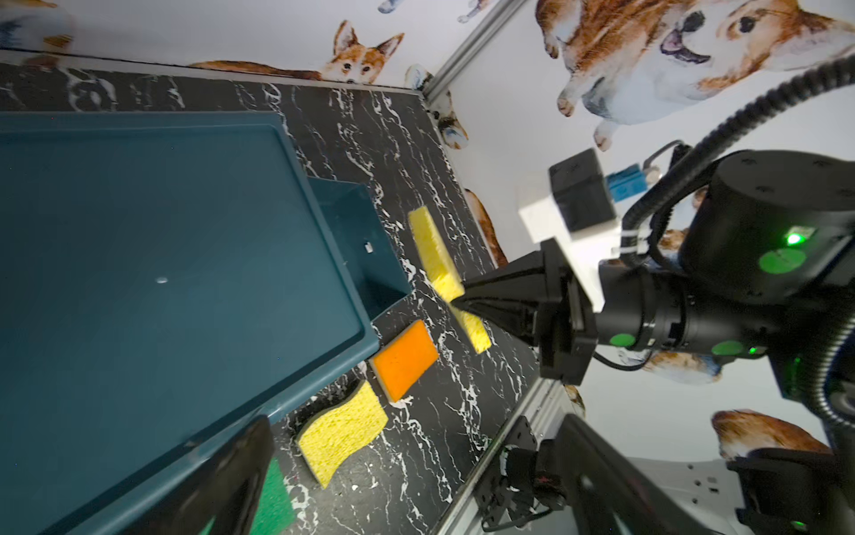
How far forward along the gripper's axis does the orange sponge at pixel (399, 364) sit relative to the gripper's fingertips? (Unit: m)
0.284 m.
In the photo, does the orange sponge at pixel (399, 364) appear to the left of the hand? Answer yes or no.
Yes.
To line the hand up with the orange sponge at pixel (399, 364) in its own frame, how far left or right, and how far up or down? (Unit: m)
Left: 0.029 m and down: 0.256 m.
